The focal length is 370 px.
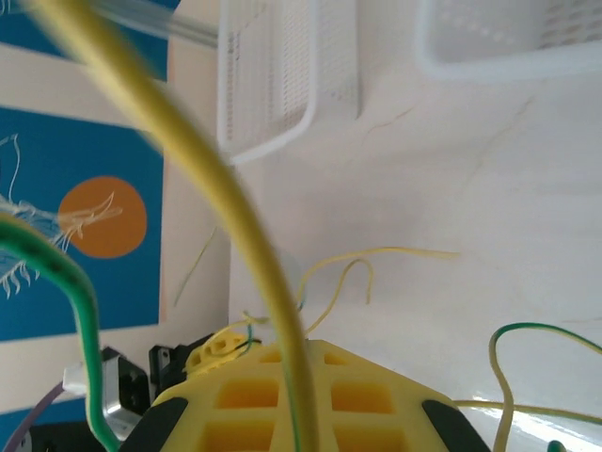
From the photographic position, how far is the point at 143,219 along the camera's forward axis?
76.8cm

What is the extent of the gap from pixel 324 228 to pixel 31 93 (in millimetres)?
588

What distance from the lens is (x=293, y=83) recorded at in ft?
1.976

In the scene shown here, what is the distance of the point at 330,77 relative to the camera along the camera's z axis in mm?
423

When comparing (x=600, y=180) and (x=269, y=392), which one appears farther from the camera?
(x=600, y=180)

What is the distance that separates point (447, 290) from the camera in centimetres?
36.8

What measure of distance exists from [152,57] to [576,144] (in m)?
0.783

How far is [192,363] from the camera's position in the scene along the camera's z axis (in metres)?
0.313

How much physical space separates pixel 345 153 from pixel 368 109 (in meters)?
0.064

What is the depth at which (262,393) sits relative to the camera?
0.072 m

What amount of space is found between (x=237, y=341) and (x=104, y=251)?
534 mm

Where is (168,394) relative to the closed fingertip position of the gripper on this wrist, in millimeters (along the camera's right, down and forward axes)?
(-24, -4, -29)

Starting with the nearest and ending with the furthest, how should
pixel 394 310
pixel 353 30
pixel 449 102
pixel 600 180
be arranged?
pixel 600 180 < pixel 449 102 < pixel 394 310 < pixel 353 30

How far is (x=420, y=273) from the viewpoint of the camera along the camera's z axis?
395 millimetres

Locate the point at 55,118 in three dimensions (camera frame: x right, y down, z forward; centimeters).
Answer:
(-45.4, -20.1, 68.1)

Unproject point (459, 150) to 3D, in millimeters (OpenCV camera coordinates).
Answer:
(158, -75, 362)

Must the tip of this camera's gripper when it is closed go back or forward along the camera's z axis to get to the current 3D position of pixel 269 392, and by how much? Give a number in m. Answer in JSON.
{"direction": "back", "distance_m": 0.022}

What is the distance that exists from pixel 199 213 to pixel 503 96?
2.153ft

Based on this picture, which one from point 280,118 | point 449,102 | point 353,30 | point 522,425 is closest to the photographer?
point 522,425

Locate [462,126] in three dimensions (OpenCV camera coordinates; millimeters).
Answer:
(160, -97, 360)

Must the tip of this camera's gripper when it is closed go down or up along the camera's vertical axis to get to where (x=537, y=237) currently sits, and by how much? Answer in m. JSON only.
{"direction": "up", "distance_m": 0.024}

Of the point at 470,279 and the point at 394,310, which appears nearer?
the point at 470,279

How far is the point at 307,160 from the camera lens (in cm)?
57.3

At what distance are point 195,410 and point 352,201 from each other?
0.440 m

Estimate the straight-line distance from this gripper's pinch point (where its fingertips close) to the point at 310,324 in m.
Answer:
0.472

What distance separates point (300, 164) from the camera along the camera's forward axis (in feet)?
1.929
